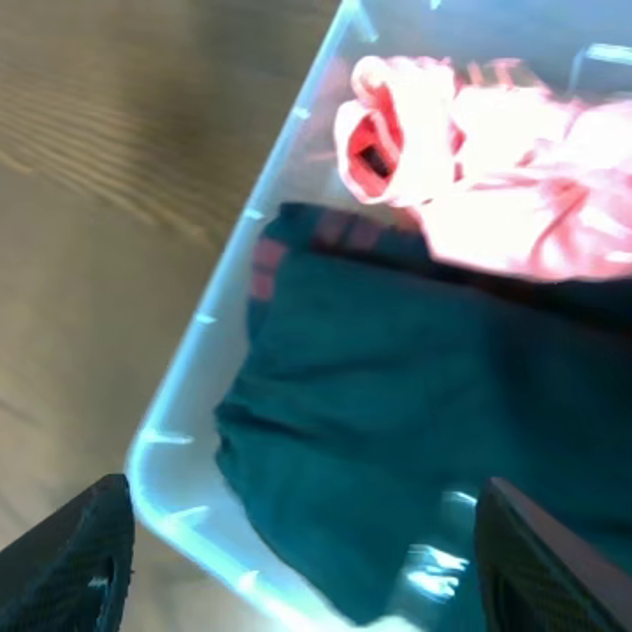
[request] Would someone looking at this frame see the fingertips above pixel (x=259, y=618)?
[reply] yes
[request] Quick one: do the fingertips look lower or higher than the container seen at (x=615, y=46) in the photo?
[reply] lower
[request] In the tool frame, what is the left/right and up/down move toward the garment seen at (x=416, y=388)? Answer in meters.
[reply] 0.040 m right, 0.039 m down
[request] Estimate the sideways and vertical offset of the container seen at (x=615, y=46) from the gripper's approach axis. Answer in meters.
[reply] 0.128 m right, 0.075 m up
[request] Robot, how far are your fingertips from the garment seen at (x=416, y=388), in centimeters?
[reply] 11.8 cm
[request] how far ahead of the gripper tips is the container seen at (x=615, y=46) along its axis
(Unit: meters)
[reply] 0.189 m
